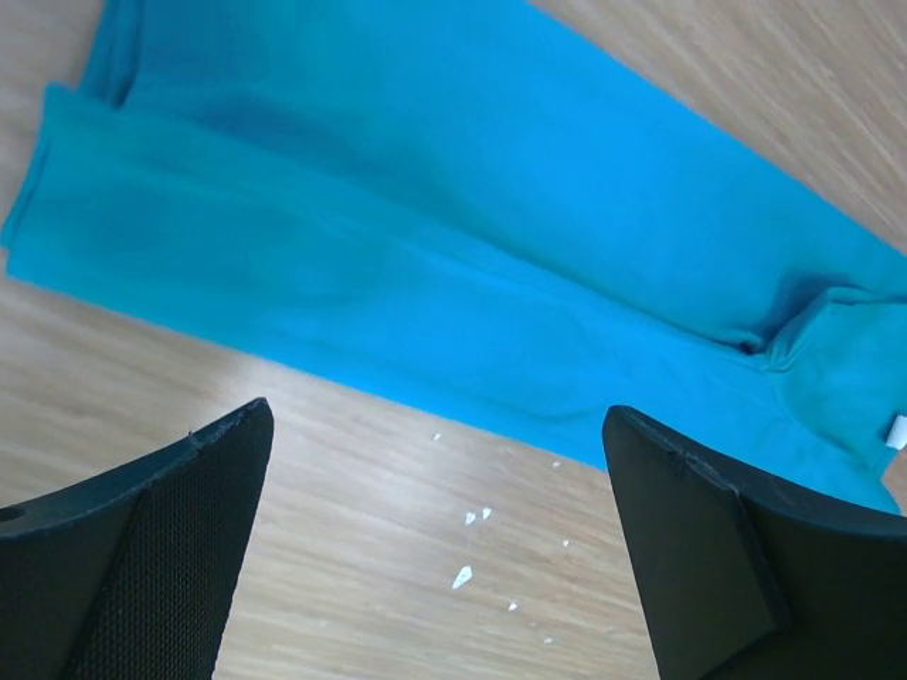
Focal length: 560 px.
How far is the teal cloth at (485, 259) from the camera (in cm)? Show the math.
Actual size: about 20.4 cm
Edge pixels: (436, 412), (561, 26)
Size in pixels = sqrt((561 - 436)^2 + (412 - 26)^2) = 406 px
Depth = focal length * actual size / size in pixels = 560 * 20.4 / 406 = 28.1 cm
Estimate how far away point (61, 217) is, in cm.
22.3
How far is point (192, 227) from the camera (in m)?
0.239
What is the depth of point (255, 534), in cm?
28.8
